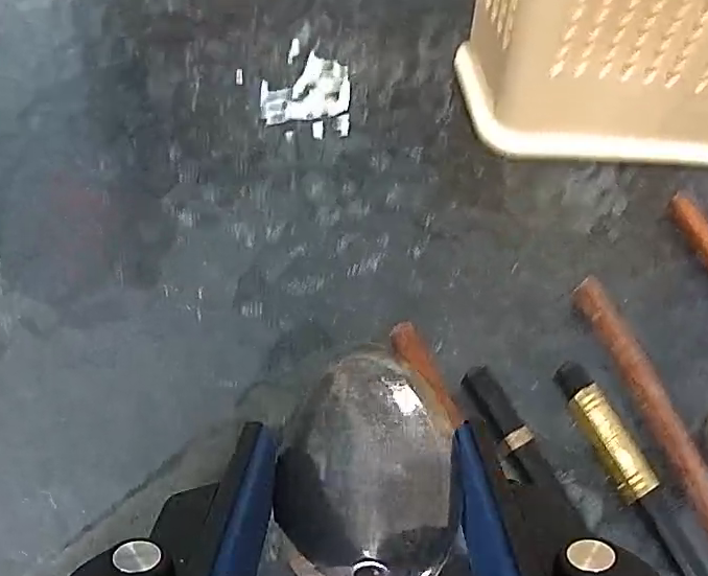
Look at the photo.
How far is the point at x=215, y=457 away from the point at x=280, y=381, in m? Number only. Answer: 0.026
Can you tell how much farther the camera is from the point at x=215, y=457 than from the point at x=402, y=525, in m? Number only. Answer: 0.041
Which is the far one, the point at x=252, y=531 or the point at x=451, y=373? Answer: point at x=451, y=373
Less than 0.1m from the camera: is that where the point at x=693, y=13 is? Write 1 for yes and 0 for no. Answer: 0
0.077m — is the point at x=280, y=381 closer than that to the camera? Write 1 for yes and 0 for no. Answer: 0
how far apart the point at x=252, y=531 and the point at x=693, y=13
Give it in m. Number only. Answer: 0.187
